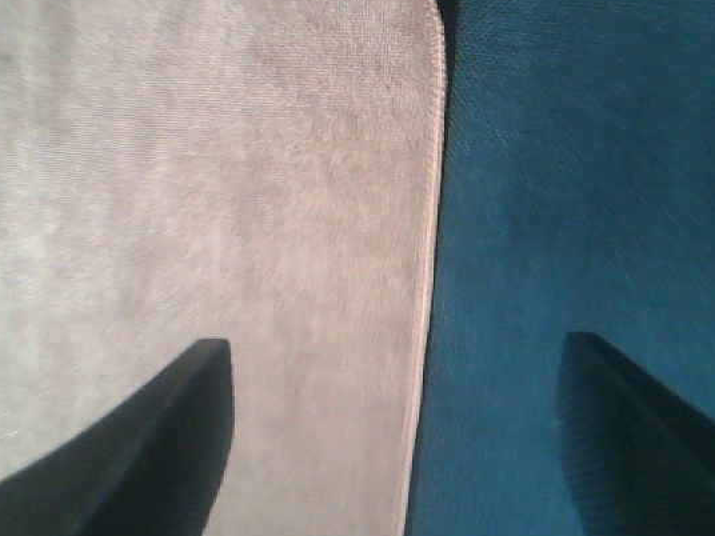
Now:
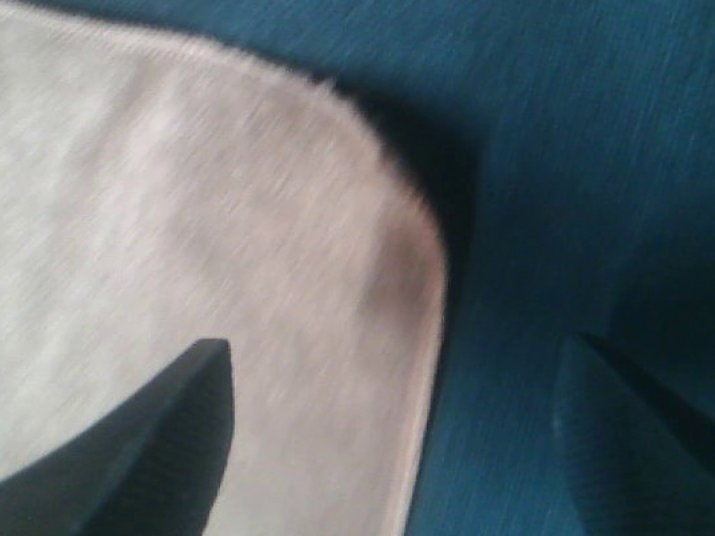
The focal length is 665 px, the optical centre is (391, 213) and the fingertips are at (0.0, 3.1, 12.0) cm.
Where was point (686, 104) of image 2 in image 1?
out of view
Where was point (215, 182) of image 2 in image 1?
[276, 14]
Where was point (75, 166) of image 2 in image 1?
[165, 28]
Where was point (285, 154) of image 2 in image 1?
out of view
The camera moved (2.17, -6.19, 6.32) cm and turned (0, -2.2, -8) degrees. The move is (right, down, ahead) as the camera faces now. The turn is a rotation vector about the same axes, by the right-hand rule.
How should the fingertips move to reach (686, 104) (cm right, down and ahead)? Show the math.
Same point in image 1: out of view, so can't triangulate
Depth by eye ≈ 12.1 cm
Right of the camera = (x - centre x) · depth / focal length = (686 - 391) · 12.1 / 665 = 5.4 cm
Down from the camera = (y - centre y) · depth / focal length = (104 - 213) · 12.1 / 665 = -2.0 cm
Offset = (right, down, depth) - fingertips = (5.4, -2.0, 12.1) - (0.0, 3.1, 12.0) = (5.4, -5.1, 0.1) cm
Is that point where the fingertips would close? no
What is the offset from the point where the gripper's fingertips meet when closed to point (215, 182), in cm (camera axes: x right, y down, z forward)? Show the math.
Same point in image 1: (276, 14)
Lens distortion: small
Without the rotation = (276, 14) rotated by (0, 2.2, 8) degrees = (331, 3)
Shift in y = 3 - 182 = -179 px
Pixels from centre = 3 - 213 = -210 px
Depth = (focal length · move down - pixels from centre · move ahead) / shift = (665 · (-6.19) - (-210) · 6.32) / (-179) = (-4116.35 - (-1327.2)) / (-179) = -2789.15 / (-179) = 15.6 cm
Right of the camera = (x - centre x) · depth / focal length = (215 - 391) · 15.6 / 665 = -4.1 cm
Down from the camera = (y - centre y) · depth / focal length = (182 - 213) · 15.6 / 665 = -0.7 cm
Offset = (right, down, depth) - fingertips = (-4.1, -0.7, 15.6) - (0.0, 3.1, 12.0) = (-4.1, -3.8, 3.6) cm
Is that point where the fingertips would close? no
